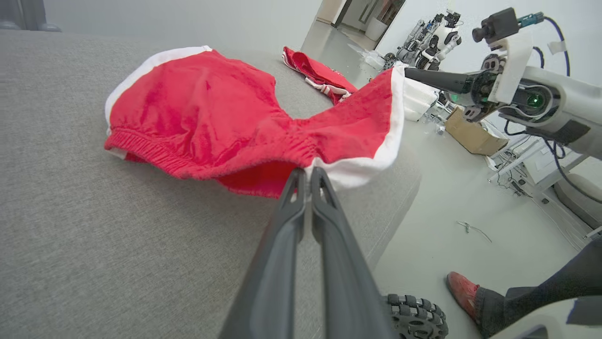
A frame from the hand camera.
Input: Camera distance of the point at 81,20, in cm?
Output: 51.8cm
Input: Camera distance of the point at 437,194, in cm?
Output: 138.6cm
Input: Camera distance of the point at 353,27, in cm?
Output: 439.0cm
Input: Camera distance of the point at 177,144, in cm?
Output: 20.2cm
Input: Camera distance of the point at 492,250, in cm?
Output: 120.8cm
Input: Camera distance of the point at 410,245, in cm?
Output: 95.3cm
